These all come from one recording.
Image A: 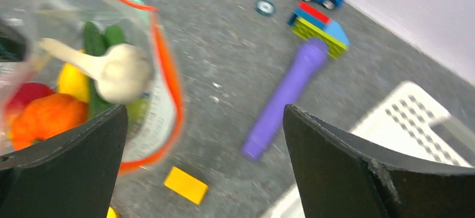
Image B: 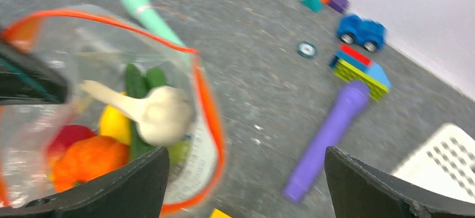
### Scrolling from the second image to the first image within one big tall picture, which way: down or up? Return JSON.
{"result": "down"}

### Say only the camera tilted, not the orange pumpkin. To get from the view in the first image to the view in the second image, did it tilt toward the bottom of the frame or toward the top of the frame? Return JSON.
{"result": "toward the top of the frame"}

